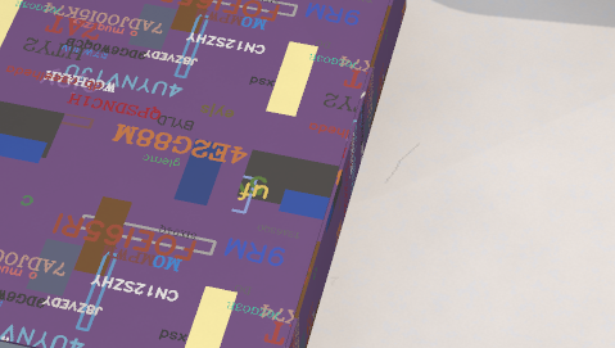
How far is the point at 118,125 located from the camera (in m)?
0.567

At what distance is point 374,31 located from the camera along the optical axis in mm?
592

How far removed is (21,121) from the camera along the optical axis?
568 millimetres

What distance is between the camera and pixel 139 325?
1.709ft

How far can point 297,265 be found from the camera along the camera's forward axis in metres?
0.534

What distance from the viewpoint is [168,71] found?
0.581 metres

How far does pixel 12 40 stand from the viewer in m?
0.589
